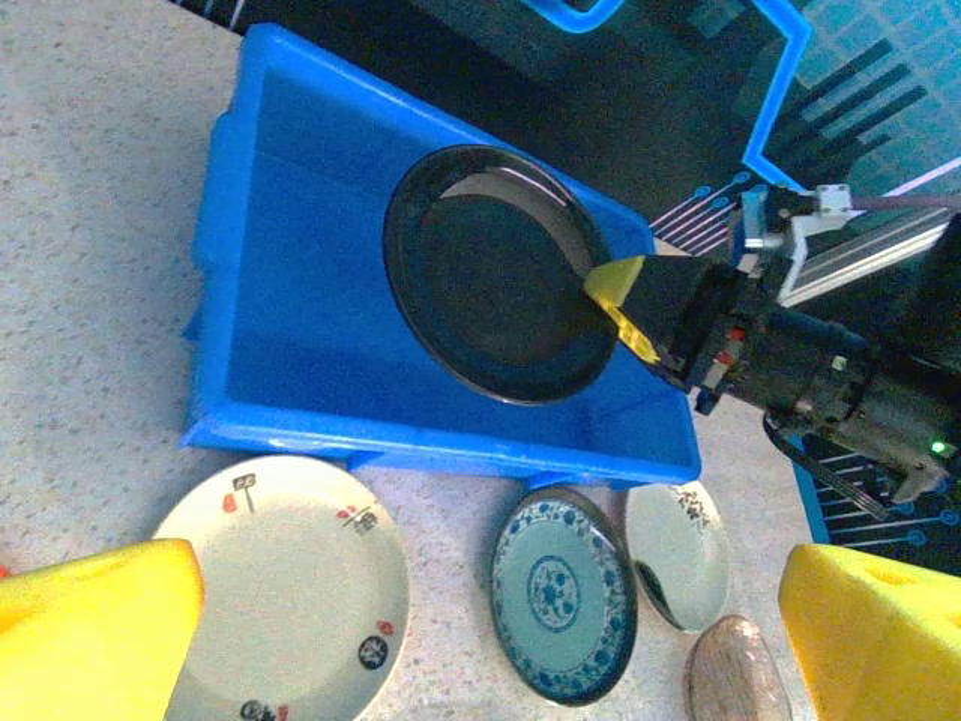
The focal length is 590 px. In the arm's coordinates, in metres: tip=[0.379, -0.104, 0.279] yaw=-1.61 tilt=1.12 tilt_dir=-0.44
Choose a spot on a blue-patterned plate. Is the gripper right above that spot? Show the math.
Blue-patterned plate: pixel (562, 579)
Spot straight below the gripper: (143, 637)
Gap right in the image: about 0.278 m
Gap up in the image: about 0.053 m
Image right, in the arm's axes = (cos(yaw), sin(yaw)) = (cos(-1.61), sin(-1.61)) = (-0.039, -0.999)
Image up, in the arm's axes = (-sin(yaw), cos(yaw)) = (0.999, -0.039)
Move = gap right * image right + gap up * image up = 0.278 * (-0.039, -0.999) + 0.053 * (0.999, -0.039) = (0.042, -0.280) m
Target = tip + move = (0.379, -0.104) + (0.042, -0.280) = (0.421, -0.384) m
Distance to move = sqrt(0.042^2 + (-0.280)^2) = 0.283 m
Lined up (within 0.02 m)? 0.283 >= 0.02, so no
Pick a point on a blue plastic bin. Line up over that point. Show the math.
Blue plastic bin: pixel (311, 364)
Spot straight below the gripper: (143, 637)
Gap right in the image: about 0.056 m
Gap up in the image: about 0.162 m
Image right, in the arm's axes = (cos(yaw), sin(yaw)) = (cos(-1.61), sin(-1.61)) = (-0.039, -0.999)
Image up, in the arm's axes = (-sin(yaw), cos(yaw)) = (0.999, -0.039)
Move = gap right * image right + gap up * image up = 0.056 * (-0.039, -0.999) + 0.162 * (0.999, -0.039) = (0.160, -0.062) m
Target = tip + move = (0.379, -0.104) + (0.160, -0.062) = (0.539, -0.166) m
Distance to move = sqrt(0.160^2 + (-0.062)^2) = 0.172 m
Already lined up (within 0.02 m)? 0.172 >= 0.02, so no
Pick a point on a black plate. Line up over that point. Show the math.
Black plate: pixel (491, 247)
Spot straight below the gripper: (143, 637)
Gap right in the image: about 0.103 m
Gap up in the image: about 0.201 m
Image right, in the arm's axes = (cos(yaw), sin(yaw)) = (cos(-1.61), sin(-1.61)) = (-0.039, -0.999)
Image up, in the arm's axes = (-sin(yaw), cos(yaw)) = (0.999, -0.039)
Move = gap right * image right + gap up * image up = 0.103 * (-0.039, -0.999) + 0.201 * (0.999, -0.039) = (0.197, -0.111) m
Target = tip + move = (0.379, -0.104) + (0.197, -0.111) = (0.576, -0.215) m
Distance to move = sqrt(0.197^2 + (-0.111)^2) = 0.226 m
Already lined up (within 0.02 m)? 0.226 >= 0.02, so no
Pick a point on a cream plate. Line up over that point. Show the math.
Cream plate: pixel (298, 639)
Spot straight below the gripper: (143, 637)
Gap right in the image: about 0.077 m
Gap up in the image: about 0.003 m
Image right, in the arm's axes = (cos(yaw), sin(yaw)) = (cos(-1.61), sin(-1.61)) = (-0.039, -0.999)
Image up, in the arm's axes = (-sin(yaw), cos(yaw)) = (0.999, -0.039)
Move = gap right * image right + gap up * image up = 0.077 * (-0.039, -0.999) + 0.003 * (0.999, -0.039) = (0.000, -0.077) m
Target = tip + move = (0.379, -0.104) + (0.000, -0.077) = (0.379, -0.181) m
Distance to move = sqrt(0.000^2 + (-0.077)^2) = 0.077 m
Already lined up (within 0.02 m)? 0.077 >= 0.02, so no
